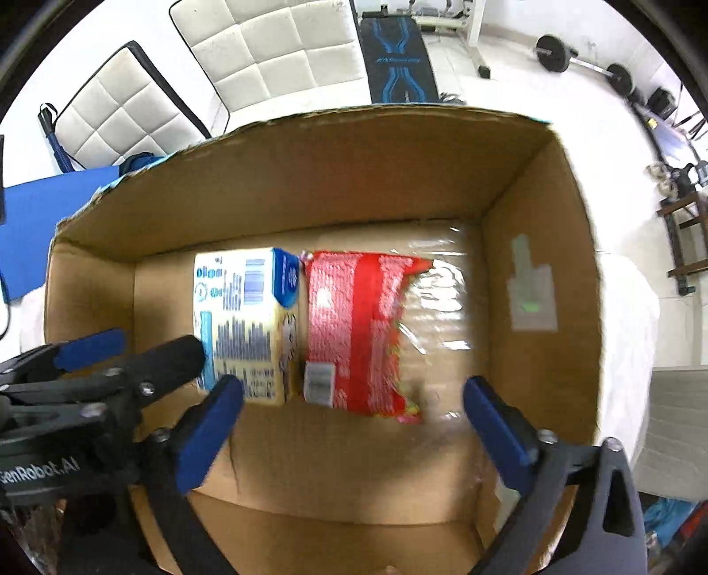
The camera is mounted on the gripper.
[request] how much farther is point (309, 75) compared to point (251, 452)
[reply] 0.322 meters
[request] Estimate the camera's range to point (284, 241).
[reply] 0.180 meters
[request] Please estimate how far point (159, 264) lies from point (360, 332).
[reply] 0.185 meters
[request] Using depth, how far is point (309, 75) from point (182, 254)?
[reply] 0.595 meters
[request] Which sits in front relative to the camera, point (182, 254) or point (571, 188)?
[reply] Point (571, 188)
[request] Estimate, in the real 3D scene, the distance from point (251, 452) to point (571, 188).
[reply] 0.242 meters
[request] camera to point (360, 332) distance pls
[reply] 0.159 meters
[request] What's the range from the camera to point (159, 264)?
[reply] 0.196 meters
